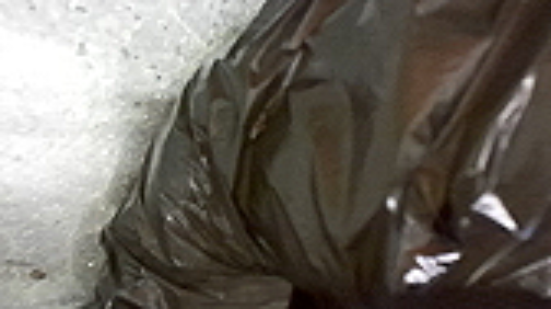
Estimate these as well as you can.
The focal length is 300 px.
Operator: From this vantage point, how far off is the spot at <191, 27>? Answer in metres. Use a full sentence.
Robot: Measured from the camera, the spot at <191, 27> is 0.234 m away.
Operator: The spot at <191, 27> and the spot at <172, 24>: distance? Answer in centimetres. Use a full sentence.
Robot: The Euclidean distance from the spot at <191, 27> to the spot at <172, 24> measures 1.5 cm.
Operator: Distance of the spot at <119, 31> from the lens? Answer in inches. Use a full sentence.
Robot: The spot at <119, 31> has a depth from the camera of 8.3 in.
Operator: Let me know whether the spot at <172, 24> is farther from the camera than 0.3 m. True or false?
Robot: false
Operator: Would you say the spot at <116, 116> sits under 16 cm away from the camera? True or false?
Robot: false
